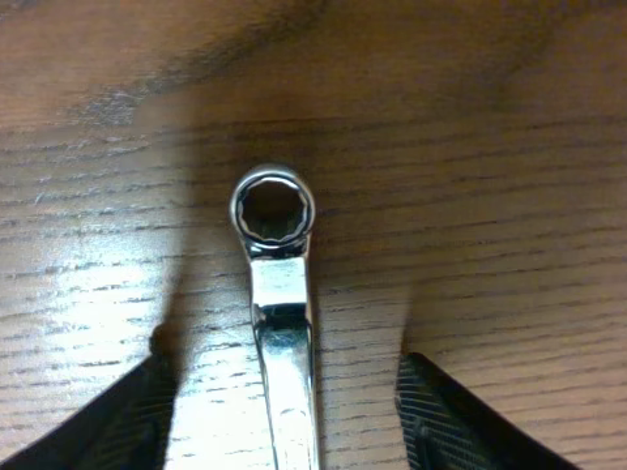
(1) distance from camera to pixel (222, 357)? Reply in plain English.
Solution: 9.3 centimetres from the camera.
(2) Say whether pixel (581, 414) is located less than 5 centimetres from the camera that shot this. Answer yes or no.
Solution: No
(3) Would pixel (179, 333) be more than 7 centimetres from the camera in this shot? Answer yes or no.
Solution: Yes
